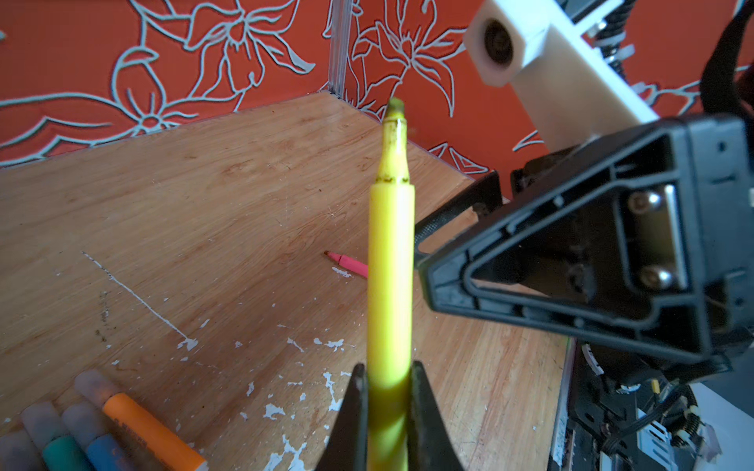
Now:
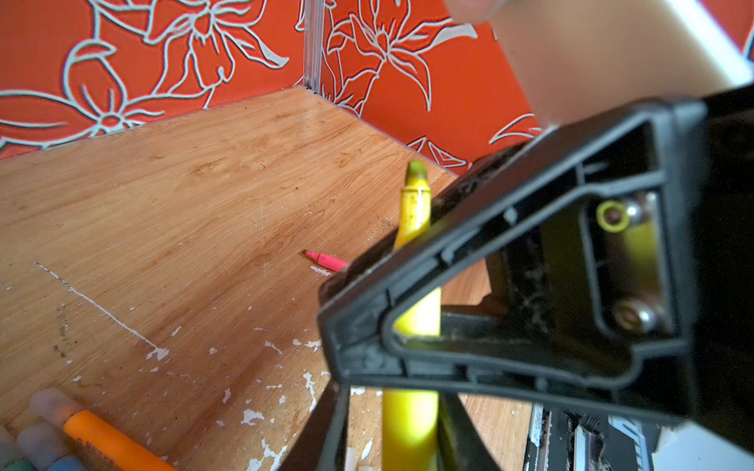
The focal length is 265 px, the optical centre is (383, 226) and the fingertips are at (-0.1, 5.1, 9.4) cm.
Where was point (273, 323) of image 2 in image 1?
[295, 321]
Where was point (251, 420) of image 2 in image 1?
[272, 414]
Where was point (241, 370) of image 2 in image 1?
[264, 365]
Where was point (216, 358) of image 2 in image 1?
[241, 352]
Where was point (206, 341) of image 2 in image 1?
[232, 335]
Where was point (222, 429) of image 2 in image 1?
[245, 421]
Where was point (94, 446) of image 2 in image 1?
[129, 427]
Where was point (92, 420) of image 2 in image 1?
[128, 403]
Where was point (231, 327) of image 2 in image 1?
[256, 322]
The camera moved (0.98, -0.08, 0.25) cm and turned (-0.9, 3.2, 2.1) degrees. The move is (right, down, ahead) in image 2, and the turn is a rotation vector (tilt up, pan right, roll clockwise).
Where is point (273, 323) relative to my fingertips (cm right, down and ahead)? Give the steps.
Match in image 1: (295, 321)
Lens distortion: small
With the camera's turn undone = (295, 321) rotated by (0.9, -3.2, -2.1) degrees = (282, 322)
Disparity in x = 282 - 273 = 9 px, too small to triangulate
Depth ≈ 29.7 cm
Right of the camera ≈ -12.4 cm
Down from the camera ≈ 10.2 cm
Offset = (right, down, depth) - fingertips = (-12.4, 10.2, 29.7) - (-0.1, 5.1, 9.4) = (-12.3, 5.1, 20.3) cm
Between the fingers? no
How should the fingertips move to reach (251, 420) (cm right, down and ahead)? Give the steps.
Match in image 1: (272, 414)
Lens distortion: small
With the camera's turn undone = (272, 414) rotated by (0.9, -3.2, -2.1) degrees = (263, 417)
Disparity in x = 263 - 251 = 12 px
Pixels from centre = 263 - 383 = -120 px
Depth = (focal length × move right - pixels from centre × move ahead) / disparity = (265 × 0.98 - (-120) × 0.25) / 12 = (259.7 - (-30)) / 12 = 289.7 / 12 = 24.1 cm
Right of the camera ≈ -12.1 cm
Down from the camera ≈ 16.5 cm
Offset = (right, down, depth) - fingertips = (-12.1, 16.5, 24.1) - (-0.1, 5.1, 9.4) = (-12.0, 11.4, 14.7) cm
Between the fingers? no
